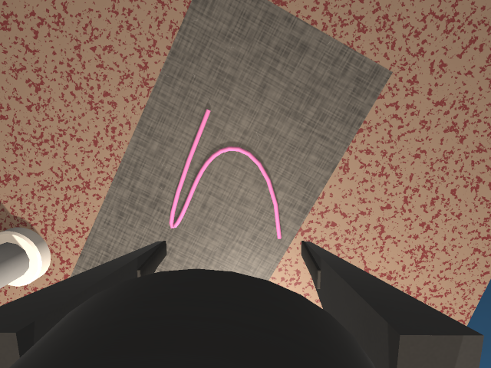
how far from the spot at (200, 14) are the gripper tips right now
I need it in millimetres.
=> 325
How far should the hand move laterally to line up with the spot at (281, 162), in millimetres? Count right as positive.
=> 56
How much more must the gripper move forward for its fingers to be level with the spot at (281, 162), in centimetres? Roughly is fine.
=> 22
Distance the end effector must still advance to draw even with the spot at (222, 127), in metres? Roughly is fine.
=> 0.22
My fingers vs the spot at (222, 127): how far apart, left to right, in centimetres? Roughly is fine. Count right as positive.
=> -3
